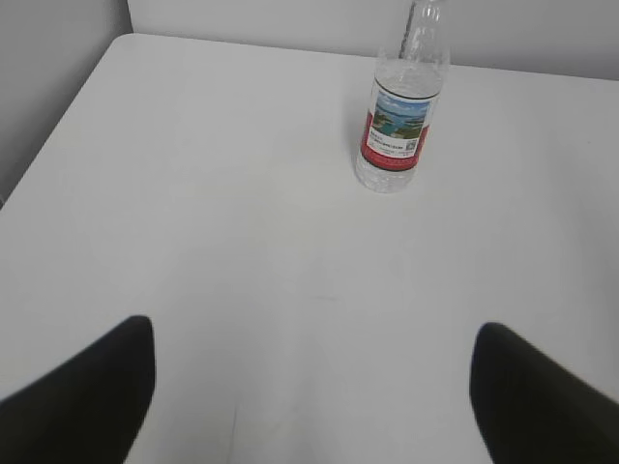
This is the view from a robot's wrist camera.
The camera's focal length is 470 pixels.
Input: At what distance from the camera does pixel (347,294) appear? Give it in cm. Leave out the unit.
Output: 42
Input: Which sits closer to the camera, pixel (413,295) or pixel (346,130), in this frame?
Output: pixel (413,295)
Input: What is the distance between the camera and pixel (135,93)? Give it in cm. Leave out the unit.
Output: 60
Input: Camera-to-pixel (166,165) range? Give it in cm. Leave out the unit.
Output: 52
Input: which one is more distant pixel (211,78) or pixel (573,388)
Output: pixel (211,78)
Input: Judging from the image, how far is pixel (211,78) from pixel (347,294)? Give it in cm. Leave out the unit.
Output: 38
